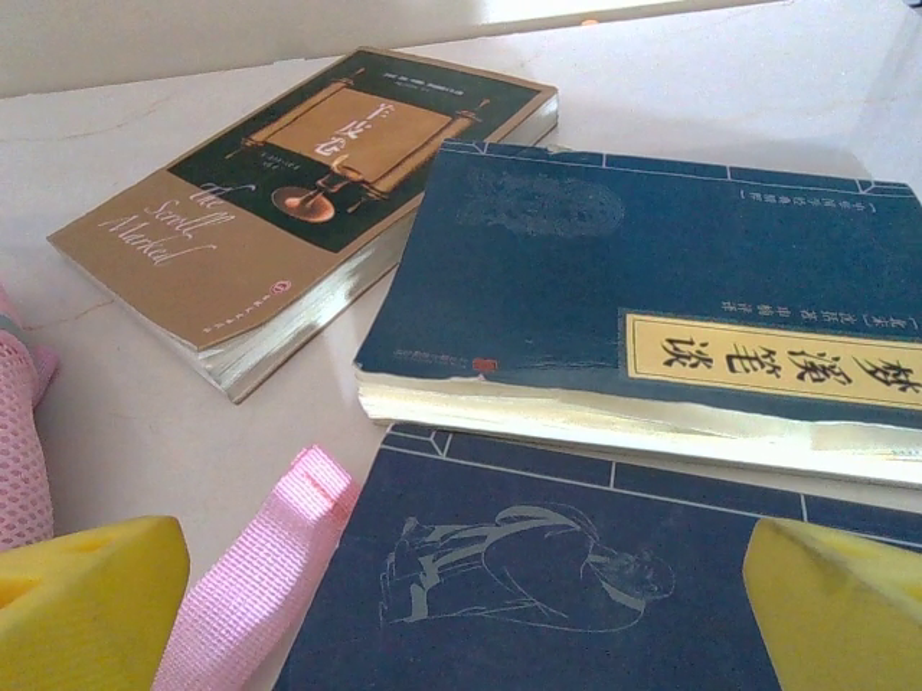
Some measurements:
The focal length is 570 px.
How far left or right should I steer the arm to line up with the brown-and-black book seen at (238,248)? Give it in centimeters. left by 9.3 cm
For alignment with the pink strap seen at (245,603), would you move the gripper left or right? left
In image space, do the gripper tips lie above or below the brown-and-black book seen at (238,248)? below
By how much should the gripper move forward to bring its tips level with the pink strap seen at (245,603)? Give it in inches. 1.2 in
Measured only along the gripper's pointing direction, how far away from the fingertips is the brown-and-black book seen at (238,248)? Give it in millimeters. 155 mm
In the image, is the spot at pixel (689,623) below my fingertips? yes
